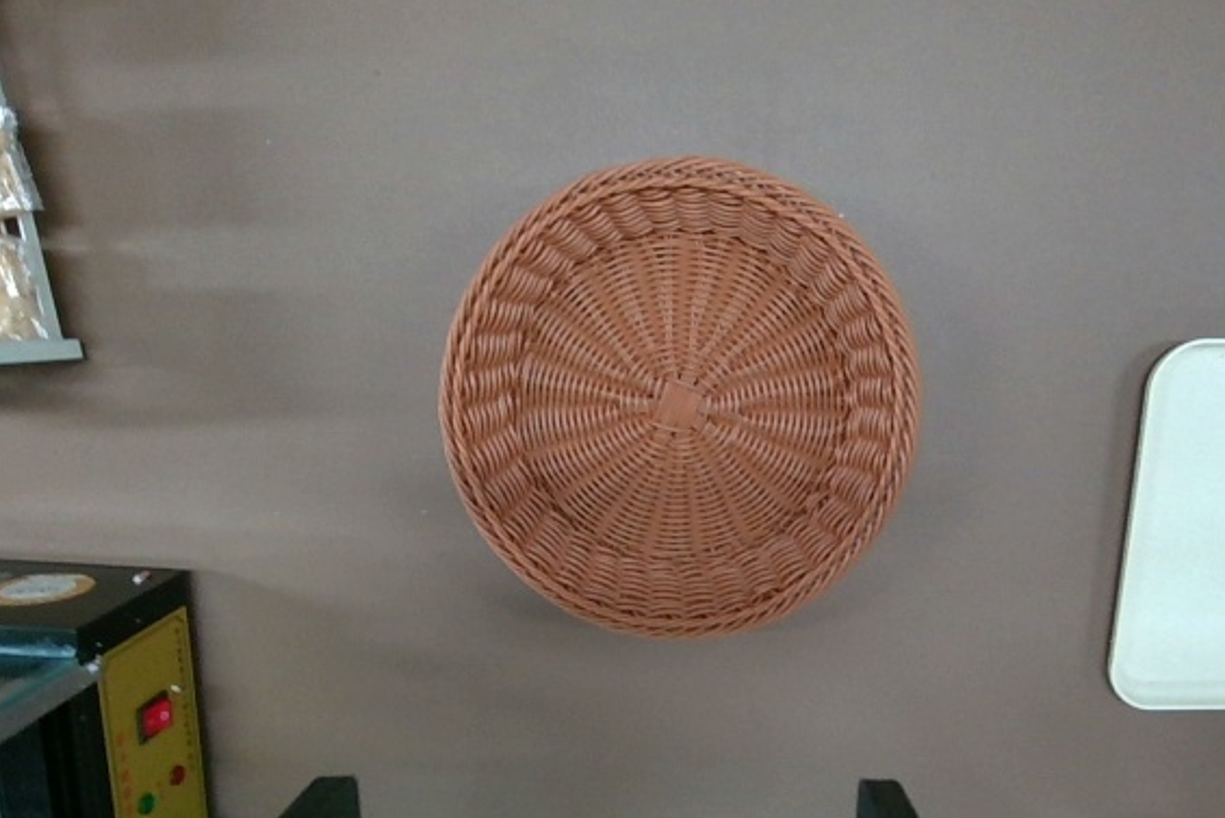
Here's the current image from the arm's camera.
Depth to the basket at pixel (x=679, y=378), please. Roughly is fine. Around 55 cm.
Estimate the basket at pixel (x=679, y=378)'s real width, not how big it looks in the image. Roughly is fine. Just about 29 cm.
